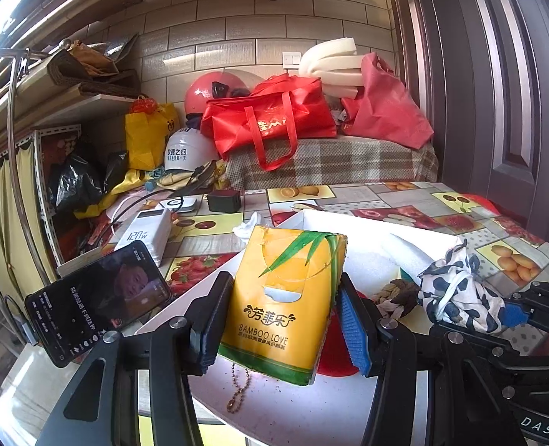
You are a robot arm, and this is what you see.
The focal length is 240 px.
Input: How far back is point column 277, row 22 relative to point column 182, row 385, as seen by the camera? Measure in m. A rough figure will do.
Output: 0.74 m.
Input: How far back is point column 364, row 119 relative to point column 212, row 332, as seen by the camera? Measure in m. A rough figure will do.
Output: 0.61 m.
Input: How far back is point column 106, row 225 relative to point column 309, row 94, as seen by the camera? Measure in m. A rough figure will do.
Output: 0.13 m.
